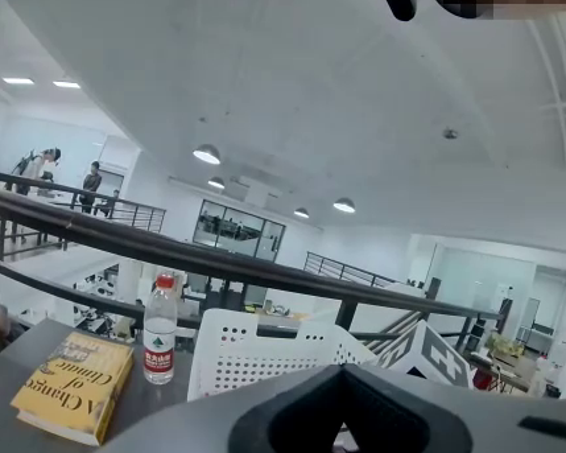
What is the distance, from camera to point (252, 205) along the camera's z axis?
20.540ft

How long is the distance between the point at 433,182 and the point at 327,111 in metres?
2.328

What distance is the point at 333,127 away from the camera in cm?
329.4

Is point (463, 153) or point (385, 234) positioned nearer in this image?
point (463, 153)

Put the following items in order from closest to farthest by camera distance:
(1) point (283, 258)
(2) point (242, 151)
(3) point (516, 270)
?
(3) point (516, 270) < (2) point (242, 151) < (1) point (283, 258)

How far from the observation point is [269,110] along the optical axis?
342.5cm

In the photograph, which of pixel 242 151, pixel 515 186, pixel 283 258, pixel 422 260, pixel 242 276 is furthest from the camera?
pixel 283 258

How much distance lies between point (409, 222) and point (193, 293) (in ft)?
23.527

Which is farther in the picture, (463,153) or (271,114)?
(271,114)

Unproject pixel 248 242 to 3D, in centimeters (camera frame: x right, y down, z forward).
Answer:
(-104.6, 46.7, 617.8)

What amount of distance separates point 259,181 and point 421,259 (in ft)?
16.297

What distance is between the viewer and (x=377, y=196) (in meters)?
4.366

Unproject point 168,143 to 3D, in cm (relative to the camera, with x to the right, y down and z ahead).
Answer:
(-286.8, -207.6, 478.9)

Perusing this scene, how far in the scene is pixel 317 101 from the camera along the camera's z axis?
2.888 m

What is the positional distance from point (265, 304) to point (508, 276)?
6540 mm

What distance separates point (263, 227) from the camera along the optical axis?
20.360 ft

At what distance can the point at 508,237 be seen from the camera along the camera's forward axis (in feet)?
5.672

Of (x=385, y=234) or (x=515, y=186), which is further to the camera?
(x=385, y=234)

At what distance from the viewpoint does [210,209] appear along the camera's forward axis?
6.303 m

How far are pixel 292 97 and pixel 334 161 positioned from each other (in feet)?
5.557

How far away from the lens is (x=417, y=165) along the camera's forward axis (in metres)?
3.182

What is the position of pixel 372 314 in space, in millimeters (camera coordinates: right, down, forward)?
(1225, 1235, 2395)

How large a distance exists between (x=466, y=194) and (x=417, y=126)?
1.465 metres
